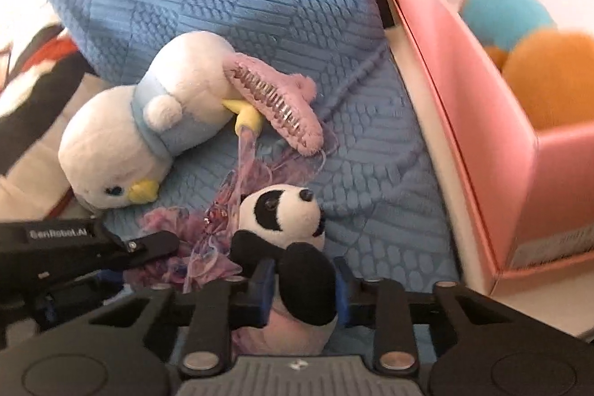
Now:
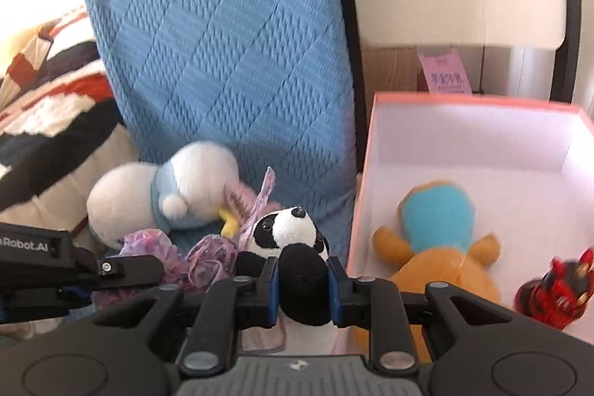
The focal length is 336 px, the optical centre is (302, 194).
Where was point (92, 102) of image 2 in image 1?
[52, 63]
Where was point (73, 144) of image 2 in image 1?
[38, 110]
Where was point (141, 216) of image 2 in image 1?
[125, 143]
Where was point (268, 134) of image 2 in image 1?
[263, 1]
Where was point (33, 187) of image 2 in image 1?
out of view
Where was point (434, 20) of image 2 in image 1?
out of view
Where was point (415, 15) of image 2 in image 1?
out of view
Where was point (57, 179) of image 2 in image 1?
[25, 150]
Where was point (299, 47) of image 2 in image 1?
out of view
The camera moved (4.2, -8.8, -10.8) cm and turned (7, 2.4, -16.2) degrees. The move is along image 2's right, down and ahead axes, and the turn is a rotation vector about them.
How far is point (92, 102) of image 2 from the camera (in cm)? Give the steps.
Match in image 1: (52, 63)
Lens distortion: too large to triangulate
Estimated depth ≈ 47.6 cm
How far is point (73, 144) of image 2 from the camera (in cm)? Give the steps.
Match in image 1: (38, 110)
Lens distortion: too large to triangulate
Estimated depth ≈ 43.5 cm
